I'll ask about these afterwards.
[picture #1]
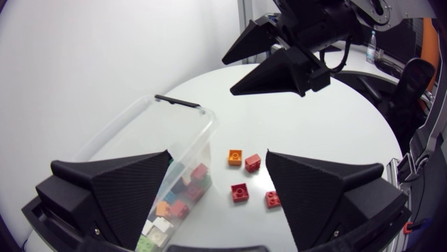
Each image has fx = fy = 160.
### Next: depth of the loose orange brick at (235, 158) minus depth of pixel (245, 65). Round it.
-47 cm

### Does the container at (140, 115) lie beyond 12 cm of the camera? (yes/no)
Yes

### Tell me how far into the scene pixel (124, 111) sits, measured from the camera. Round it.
27 cm

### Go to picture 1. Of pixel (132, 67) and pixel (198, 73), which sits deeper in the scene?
Pixel (198, 73)

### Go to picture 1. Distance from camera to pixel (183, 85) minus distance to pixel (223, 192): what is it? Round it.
42 cm

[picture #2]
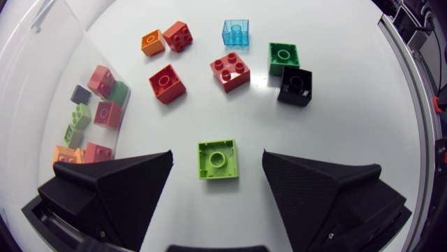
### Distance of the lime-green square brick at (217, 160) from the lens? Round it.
13 cm

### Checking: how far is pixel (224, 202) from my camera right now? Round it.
13 cm

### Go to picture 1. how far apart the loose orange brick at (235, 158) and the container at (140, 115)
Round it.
23 cm

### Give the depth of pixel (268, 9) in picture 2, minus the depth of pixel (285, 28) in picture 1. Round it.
6 cm

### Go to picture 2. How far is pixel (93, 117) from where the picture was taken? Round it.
13 cm

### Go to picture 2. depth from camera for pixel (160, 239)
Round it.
12 cm

